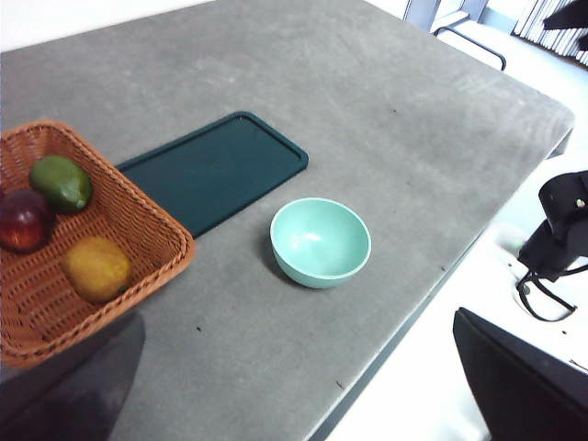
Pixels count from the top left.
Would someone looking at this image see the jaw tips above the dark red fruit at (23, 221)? no
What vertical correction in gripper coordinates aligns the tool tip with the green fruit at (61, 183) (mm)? 53 mm down
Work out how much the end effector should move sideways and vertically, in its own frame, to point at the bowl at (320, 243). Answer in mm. 23 mm to the right / 140 mm down
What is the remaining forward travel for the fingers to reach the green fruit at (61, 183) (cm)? around 34.9 cm
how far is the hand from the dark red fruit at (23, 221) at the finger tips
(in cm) around 41.8 cm
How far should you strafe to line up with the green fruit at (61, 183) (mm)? 269 mm to the left
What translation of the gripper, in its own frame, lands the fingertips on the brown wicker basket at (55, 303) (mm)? 253 mm to the left / 159 mm down / 268 mm forward
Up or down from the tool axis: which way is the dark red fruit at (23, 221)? down
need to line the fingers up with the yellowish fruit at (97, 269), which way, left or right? left
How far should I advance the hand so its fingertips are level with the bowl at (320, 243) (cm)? around 38.1 cm
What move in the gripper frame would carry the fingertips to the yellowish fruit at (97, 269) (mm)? 200 mm to the left / 117 mm down / 263 mm forward
